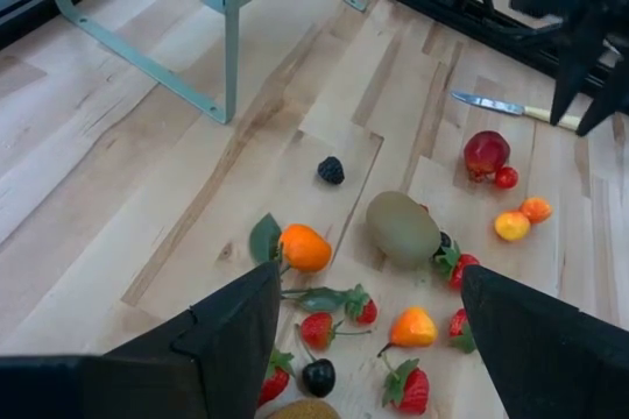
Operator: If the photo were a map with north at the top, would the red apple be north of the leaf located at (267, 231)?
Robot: Yes.
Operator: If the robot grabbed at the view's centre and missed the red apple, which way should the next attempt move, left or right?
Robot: Right.
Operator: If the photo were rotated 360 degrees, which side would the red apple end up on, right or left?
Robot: Right.
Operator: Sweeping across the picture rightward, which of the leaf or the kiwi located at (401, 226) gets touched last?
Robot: The kiwi.
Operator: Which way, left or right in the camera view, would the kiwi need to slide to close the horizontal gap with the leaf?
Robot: Left.
